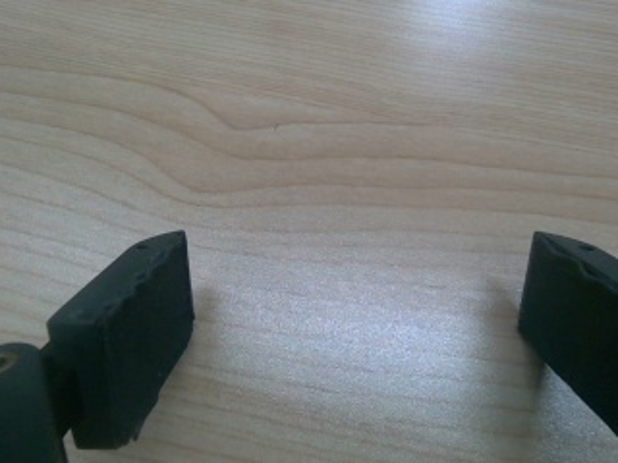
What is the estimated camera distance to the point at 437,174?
12.3 cm

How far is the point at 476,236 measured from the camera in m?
0.114

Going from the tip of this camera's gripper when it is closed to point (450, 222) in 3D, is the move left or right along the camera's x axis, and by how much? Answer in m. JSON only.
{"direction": "right", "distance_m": 0.028}

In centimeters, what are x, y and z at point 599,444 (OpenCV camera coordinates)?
(6.4, 4.7, 9.0)

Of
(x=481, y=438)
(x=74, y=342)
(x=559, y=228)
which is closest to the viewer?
(x=74, y=342)

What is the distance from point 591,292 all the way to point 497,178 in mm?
60

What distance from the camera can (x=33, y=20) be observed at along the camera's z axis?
16.1 centimetres

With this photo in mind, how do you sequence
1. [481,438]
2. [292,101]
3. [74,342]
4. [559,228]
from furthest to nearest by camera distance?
[292,101] → [559,228] → [481,438] → [74,342]

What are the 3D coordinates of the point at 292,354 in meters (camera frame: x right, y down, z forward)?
(-0.004, 0.029, 0.101)

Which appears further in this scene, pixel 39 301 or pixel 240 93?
pixel 240 93

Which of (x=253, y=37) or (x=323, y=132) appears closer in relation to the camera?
(x=323, y=132)

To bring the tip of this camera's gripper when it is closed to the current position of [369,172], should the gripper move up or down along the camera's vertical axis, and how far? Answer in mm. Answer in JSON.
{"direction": "up", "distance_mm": 24}

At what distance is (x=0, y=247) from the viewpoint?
11.6cm

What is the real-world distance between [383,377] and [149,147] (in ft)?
0.312

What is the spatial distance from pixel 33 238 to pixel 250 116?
7.1cm

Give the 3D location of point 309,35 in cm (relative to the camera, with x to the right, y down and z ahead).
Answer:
(0.0, -7.1, 15.2)

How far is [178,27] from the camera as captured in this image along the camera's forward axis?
0.156 meters

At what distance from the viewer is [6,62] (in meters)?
0.150

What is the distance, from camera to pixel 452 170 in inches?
4.88

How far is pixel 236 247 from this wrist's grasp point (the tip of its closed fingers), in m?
0.031

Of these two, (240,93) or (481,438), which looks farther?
(240,93)

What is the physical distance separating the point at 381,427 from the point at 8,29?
7.37 inches

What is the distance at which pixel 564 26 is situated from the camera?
0.152 metres

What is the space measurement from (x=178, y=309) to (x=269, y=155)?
0.199ft

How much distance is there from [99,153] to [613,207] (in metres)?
0.153

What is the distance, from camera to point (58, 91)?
5.61 inches

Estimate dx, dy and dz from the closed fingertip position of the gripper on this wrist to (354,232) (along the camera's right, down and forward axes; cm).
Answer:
(0.1, -0.6, 0.3)
